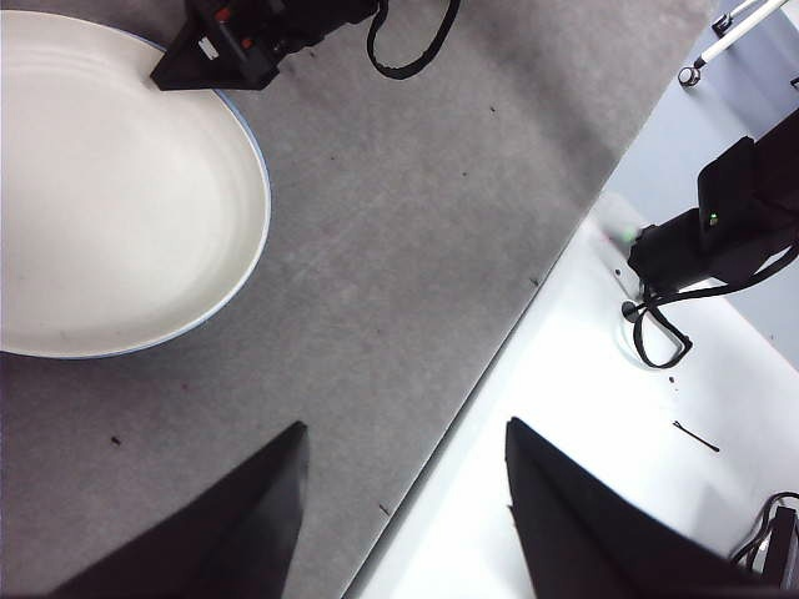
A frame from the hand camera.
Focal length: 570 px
Q: What's the camera depth reading for the white plate at pixel column 137, row 184?
(A) 0.34 metres (B) 0.06 metres (C) 0.19 metres (D) 0.11 metres
A: (A) 0.34 metres
Q: Compute the lateral displacement of the white plate at pixel column 137, row 184 from the center of the fingertips.
(A) right: 0.16 metres (B) left: 0.16 metres
A: (B) left: 0.16 metres
Q: In the gripper's own coordinates, how far up or down is the white plate at pixel column 137, row 184 from its approach axis? [m] A rough figure will do.
A: Up: 0.02 metres
